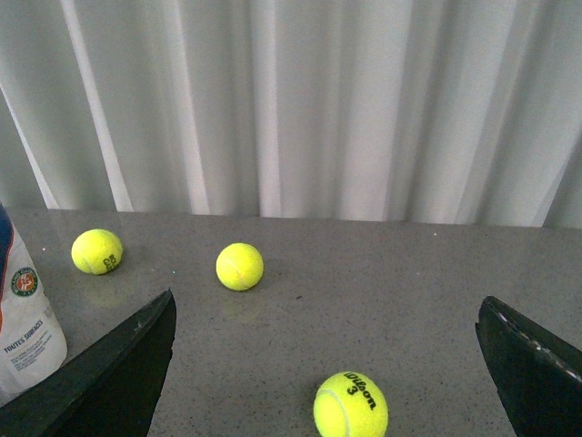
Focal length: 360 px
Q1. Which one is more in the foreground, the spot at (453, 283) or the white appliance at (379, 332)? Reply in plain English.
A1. No white appliance in view, so I can't say.

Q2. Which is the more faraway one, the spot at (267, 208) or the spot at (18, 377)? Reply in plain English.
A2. The spot at (267, 208) is deeper.

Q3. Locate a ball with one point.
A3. (350, 404)

